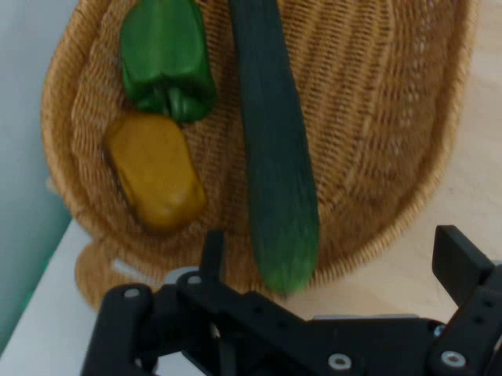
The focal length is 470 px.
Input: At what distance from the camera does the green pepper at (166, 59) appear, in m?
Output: It's roughly 0.321 meters from the lens.
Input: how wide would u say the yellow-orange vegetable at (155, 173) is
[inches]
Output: Around 1.9 inches, I'd say.
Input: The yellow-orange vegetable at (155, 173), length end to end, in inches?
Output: close to 3.4 inches
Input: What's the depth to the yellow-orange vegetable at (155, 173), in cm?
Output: It's 30.6 centimeters away.
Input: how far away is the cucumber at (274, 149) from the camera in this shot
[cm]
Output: Approximately 27.4 centimeters.
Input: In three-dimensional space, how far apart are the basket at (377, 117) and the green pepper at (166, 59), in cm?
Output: 16.0 centimeters
